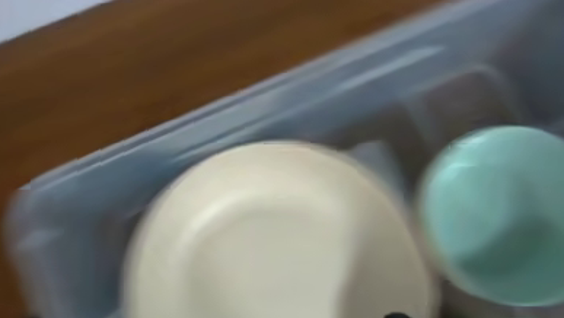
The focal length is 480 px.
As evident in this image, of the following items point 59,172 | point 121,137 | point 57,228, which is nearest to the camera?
point 59,172

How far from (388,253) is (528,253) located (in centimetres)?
10.9

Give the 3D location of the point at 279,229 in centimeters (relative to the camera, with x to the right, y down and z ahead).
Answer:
(-0.3, 5.5, 37.0)

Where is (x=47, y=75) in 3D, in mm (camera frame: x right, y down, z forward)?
(-218, -78, 417)

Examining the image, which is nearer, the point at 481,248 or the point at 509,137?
the point at 509,137

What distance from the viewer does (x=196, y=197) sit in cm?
33.7

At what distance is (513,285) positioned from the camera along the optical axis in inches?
13.91

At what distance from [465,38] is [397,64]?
2.08 inches

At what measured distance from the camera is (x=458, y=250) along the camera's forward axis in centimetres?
38.0

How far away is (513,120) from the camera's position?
0.423 m

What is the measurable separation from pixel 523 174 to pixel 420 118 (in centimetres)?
8.8

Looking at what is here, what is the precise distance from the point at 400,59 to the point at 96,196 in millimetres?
225

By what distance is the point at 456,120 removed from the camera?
421mm

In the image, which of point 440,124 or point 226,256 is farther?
point 440,124

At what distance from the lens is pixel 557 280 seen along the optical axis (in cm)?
34.0

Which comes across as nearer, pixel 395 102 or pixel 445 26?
pixel 445 26

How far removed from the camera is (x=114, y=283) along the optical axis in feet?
1.154

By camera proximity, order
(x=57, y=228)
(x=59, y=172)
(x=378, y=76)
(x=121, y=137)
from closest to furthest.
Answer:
(x=59, y=172)
(x=57, y=228)
(x=378, y=76)
(x=121, y=137)

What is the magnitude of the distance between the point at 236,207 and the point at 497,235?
7.90 inches

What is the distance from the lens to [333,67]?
0.945ft

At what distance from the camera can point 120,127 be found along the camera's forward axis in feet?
1.344

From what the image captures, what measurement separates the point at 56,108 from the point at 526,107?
1.342ft

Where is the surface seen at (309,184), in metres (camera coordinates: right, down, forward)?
(0.019, 0.019, 0.358)
